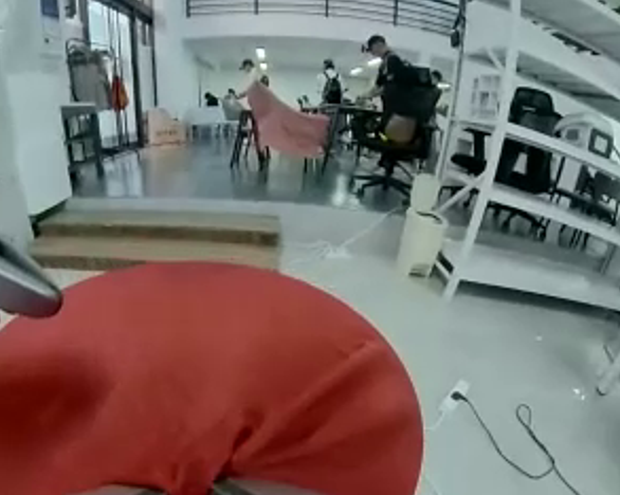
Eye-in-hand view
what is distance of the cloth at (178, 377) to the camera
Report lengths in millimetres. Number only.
263
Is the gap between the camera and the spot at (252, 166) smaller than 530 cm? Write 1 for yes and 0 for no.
1
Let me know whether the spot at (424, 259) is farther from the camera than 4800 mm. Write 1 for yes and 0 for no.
0
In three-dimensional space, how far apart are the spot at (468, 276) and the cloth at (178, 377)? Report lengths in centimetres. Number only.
197.8
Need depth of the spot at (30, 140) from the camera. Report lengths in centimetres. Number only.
162.7
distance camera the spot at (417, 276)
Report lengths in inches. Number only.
84.8
